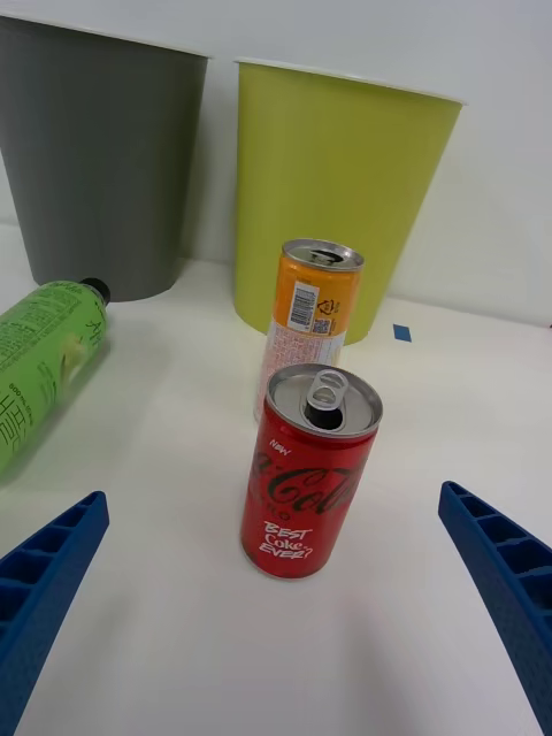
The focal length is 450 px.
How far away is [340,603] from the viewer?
232 mm

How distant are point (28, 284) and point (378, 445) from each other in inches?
15.19

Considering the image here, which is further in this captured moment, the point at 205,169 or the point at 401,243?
the point at 205,169

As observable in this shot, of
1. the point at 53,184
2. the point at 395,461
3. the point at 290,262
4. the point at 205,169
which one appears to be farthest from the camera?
the point at 205,169

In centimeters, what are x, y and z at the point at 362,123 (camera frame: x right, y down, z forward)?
(6.5, -18.2, 33.1)

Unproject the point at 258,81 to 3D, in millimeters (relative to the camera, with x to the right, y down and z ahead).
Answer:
(-13, -222, 345)

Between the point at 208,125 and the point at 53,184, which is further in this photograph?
the point at 208,125

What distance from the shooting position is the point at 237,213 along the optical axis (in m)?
0.438

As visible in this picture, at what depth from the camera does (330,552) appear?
24.1 centimetres

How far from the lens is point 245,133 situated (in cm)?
38.2

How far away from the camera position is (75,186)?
39.0 centimetres

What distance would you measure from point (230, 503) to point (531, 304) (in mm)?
504

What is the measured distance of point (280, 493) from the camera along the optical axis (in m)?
0.201

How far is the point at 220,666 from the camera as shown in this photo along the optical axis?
198mm

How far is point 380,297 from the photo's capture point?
1.524 feet

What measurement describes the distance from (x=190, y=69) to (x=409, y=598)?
0.431 meters

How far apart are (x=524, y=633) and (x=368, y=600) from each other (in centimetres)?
15.8

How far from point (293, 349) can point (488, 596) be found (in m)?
0.194

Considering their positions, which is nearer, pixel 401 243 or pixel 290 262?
pixel 290 262

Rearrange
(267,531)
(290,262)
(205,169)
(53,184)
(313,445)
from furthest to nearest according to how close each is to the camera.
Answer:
(205,169), (53,184), (290,262), (267,531), (313,445)

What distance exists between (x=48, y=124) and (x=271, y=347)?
0.265 meters

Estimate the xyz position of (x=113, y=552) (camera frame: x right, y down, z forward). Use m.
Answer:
(-0.085, 0.097, 0.235)

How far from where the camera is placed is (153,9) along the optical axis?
453 millimetres
